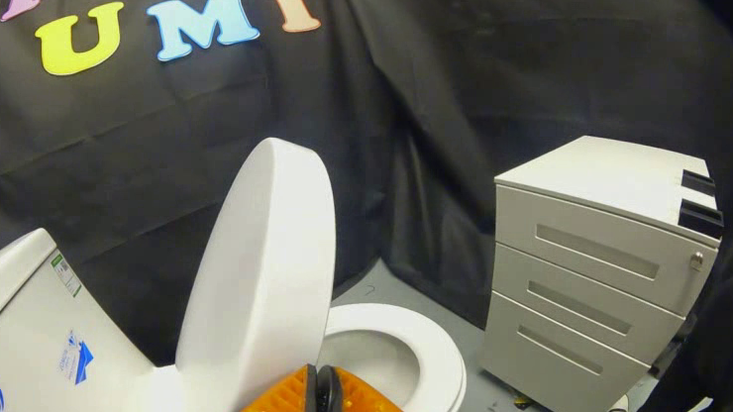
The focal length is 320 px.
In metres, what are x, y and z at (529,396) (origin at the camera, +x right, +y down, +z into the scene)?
(0.374, 0.451, 0.519)

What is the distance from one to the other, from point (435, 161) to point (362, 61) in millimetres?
532

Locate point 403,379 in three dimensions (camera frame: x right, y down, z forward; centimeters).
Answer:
(5.8, 26.7, 38.0)

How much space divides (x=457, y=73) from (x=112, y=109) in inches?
43.20

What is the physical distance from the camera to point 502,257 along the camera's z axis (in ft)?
1.690

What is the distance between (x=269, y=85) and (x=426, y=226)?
2.563 feet

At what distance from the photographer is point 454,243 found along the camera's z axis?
1.117 m

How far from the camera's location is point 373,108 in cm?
118.7

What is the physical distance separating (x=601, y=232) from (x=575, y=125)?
0.604 metres

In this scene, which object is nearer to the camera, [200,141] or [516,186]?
[516,186]

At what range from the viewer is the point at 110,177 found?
72.5 cm

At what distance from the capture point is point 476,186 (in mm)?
1047

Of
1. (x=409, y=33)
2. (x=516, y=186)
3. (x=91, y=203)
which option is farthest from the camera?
(x=409, y=33)

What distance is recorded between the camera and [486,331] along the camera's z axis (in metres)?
0.603

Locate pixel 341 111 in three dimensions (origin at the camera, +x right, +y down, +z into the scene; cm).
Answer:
(-8.6, -40.9, 117.2)

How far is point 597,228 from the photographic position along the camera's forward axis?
33.7 centimetres

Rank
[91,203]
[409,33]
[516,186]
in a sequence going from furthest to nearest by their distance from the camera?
[409,33] → [91,203] → [516,186]

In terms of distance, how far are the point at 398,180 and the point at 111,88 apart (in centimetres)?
107.1

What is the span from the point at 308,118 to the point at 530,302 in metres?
0.940

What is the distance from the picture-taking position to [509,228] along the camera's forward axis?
1.582 ft

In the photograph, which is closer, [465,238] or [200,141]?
[200,141]

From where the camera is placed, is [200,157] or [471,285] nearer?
[200,157]

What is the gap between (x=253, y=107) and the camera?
0.968 m
